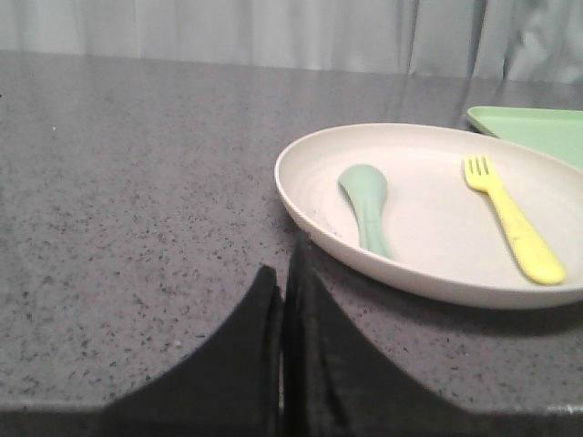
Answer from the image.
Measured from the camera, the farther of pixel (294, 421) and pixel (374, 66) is pixel (374, 66).
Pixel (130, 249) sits 10 inches from the camera.
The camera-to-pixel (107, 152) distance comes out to 15 inches.
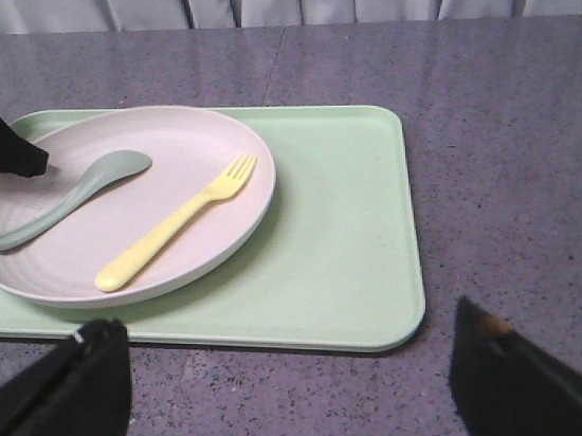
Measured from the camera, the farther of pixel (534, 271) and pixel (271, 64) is pixel (271, 64).
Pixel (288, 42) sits 25 inches from the camera.
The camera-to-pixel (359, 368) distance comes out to 12 inches.
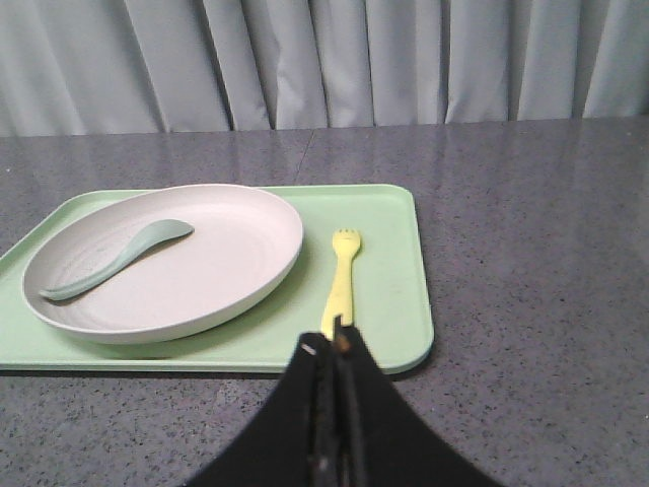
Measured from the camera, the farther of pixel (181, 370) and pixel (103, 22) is pixel (103, 22).
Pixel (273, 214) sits 19 inches from the camera.
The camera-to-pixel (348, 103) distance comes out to 29 inches.
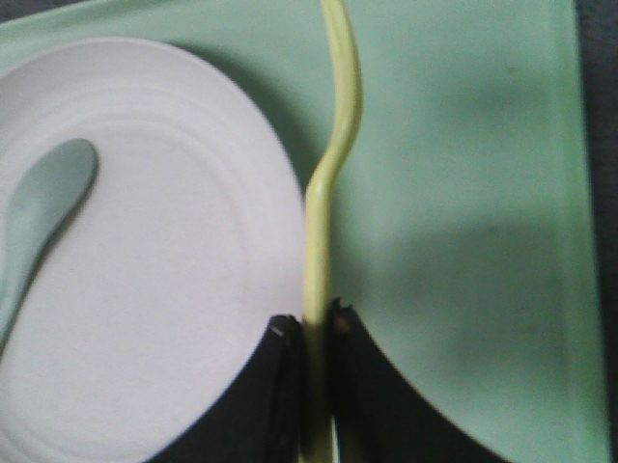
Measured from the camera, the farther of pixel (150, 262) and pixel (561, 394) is pixel (150, 262).
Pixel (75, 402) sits 9 inches from the camera.
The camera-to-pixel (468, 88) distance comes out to 8 inches.
